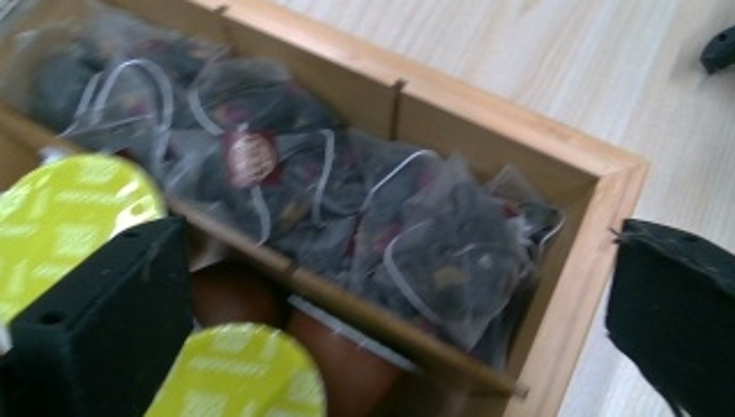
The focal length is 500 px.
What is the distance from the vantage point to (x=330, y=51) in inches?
6.68

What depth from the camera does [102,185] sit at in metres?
0.142

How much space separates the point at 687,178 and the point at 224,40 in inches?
8.38

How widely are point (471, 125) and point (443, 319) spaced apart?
0.203 ft

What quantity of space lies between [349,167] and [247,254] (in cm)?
5.6

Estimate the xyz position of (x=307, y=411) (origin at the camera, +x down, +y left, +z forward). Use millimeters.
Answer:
(52, 15, 126)

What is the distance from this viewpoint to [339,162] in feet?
0.618

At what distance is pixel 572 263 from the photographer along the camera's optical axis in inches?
5.61

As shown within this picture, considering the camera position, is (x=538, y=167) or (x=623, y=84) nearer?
(x=538, y=167)

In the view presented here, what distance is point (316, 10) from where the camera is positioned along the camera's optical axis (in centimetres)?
27.1

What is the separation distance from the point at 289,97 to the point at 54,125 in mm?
91

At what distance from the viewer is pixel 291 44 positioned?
173mm

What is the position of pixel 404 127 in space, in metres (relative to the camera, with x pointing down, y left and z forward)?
(-0.029, -0.013, 0.180)

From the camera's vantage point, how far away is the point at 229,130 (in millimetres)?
172

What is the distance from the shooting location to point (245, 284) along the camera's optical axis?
16.8cm

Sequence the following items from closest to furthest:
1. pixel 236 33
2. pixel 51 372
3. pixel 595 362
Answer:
pixel 51 372
pixel 236 33
pixel 595 362

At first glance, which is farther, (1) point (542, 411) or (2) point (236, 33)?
(2) point (236, 33)

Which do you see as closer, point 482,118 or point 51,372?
point 51,372

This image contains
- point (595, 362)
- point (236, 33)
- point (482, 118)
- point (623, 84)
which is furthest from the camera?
point (623, 84)

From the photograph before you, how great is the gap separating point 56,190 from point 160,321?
87 mm

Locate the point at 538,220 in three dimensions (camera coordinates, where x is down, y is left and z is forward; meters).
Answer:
(0.004, -0.057, 0.170)

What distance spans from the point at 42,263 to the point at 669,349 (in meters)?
0.147

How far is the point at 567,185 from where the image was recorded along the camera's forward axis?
0.530 feet
